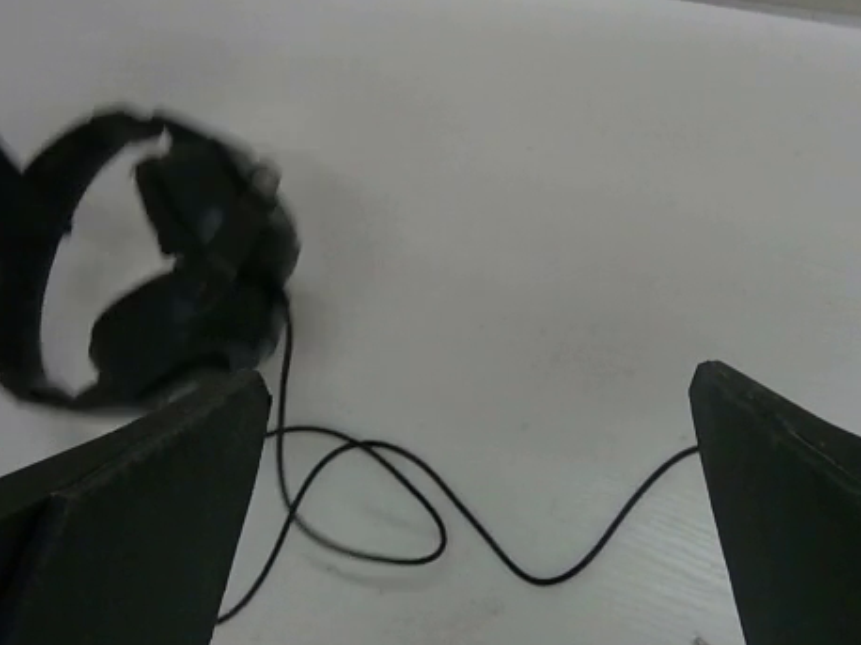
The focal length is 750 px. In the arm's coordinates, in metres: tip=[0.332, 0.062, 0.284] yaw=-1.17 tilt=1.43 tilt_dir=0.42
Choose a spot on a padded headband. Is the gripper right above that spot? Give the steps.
Padded headband: at (14, 264)
Where the gripper would land: (568, 599)
Offset right in the image: about -0.281 m
Offset up in the image: about 0.159 m
Image right, in the arm's axes = (cos(yaw), sin(yaw)) = (cos(-1.17), sin(-1.17)) = (0.390, -0.921)
Image up, in the arm's axes = (-sin(yaw), cos(yaw)) = (0.921, 0.390)
Move = offset right * image right + offset up * image up = -0.281 * (0.390, -0.921) + 0.159 * (0.921, 0.390) = (0.037, 0.321) m
New position = tip + move = (0.332, 0.062) + (0.037, 0.321) = (0.369, 0.383) m
Length of the move = sqrt(0.037^2 + 0.321^2) = 0.323 m
Lined up (within 0.02 m)? 0.323 >= 0.02, so no
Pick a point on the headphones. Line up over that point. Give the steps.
Headphones: at (202, 318)
Where the gripper would land: (568, 599)
Offset right in the image: about -0.154 m
Offset up in the image: about 0.106 m
Image right, in the arm's axes = (cos(yaw), sin(yaw)) = (cos(-1.17), sin(-1.17)) = (0.390, -0.921)
Image up, in the arm's axes = (-sin(yaw), cos(yaw)) = (0.921, 0.390)
Move = offset right * image right + offset up * image up = -0.154 * (0.390, -0.921) + 0.106 * (0.921, 0.390) = (0.038, 0.183) m
New position = tip + move = (0.332, 0.062) + (0.038, 0.183) = (0.370, 0.245) m
Length of the move = sqrt(0.038^2 + 0.183^2) = 0.187 m
Lined up to begin with (within 0.02 m)? 0.187 >= 0.02, so no
